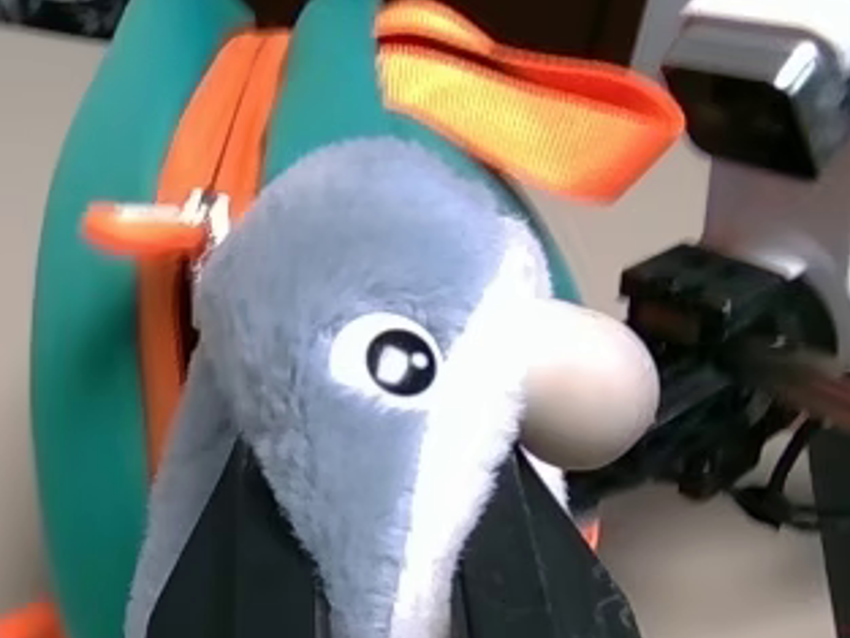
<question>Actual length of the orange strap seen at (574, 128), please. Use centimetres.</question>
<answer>6.6 centimetres</answer>
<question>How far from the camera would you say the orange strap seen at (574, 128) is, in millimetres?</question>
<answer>236 millimetres</answer>
